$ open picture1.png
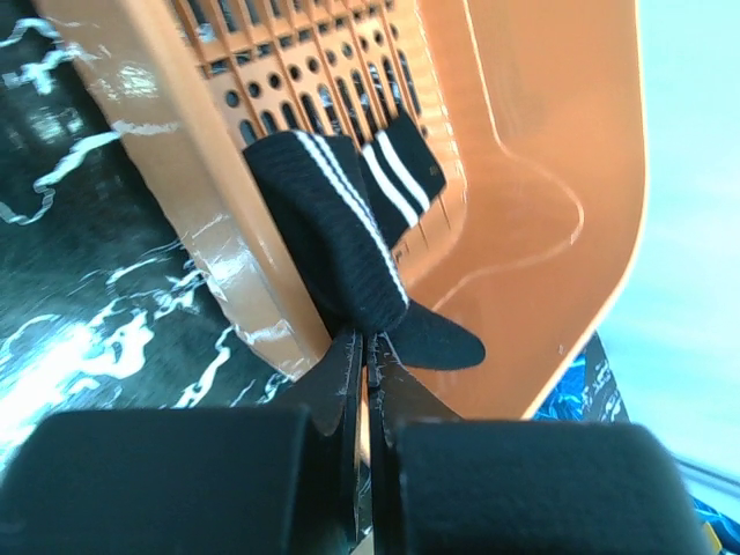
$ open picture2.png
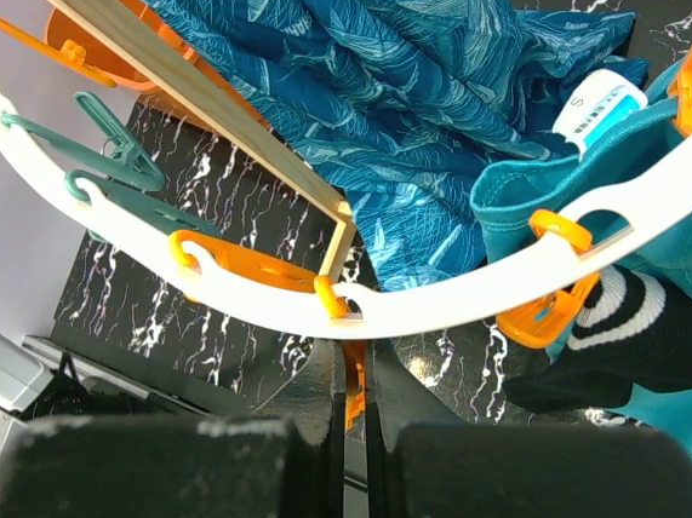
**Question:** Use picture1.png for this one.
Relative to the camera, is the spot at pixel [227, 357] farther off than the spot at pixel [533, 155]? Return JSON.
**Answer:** {"value": false}

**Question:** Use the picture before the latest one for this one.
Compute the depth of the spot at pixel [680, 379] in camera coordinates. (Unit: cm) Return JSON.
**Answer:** {"value_cm": 69.1}

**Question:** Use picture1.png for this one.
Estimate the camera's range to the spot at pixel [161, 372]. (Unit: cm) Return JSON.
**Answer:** {"value_cm": 26.9}

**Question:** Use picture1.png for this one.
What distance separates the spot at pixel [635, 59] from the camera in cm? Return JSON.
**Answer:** {"value_cm": 26.8}

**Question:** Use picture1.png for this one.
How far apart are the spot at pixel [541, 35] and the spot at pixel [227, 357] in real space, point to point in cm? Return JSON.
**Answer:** {"value_cm": 29.6}

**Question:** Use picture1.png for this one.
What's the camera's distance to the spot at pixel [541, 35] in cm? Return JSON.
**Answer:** {"value_cm": 29.3}

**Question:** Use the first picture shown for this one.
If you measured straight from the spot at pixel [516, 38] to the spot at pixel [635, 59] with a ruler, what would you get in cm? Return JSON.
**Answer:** {"value_cm": 7.9}

